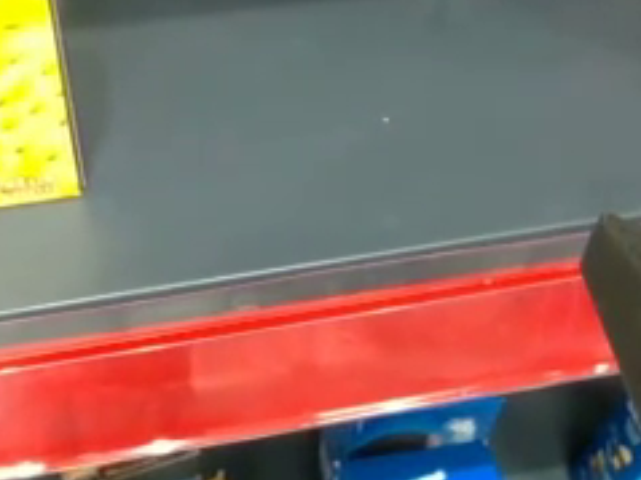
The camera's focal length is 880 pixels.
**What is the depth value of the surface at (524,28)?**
33.4 centimetres.

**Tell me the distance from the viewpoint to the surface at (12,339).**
23.1 centimetres.

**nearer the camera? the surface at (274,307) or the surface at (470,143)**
The surface at (274,307).

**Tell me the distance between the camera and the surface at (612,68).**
32.4 centimetres.

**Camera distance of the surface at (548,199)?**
28.0 centimetres.

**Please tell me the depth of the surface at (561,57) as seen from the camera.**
32.5 centimetres.

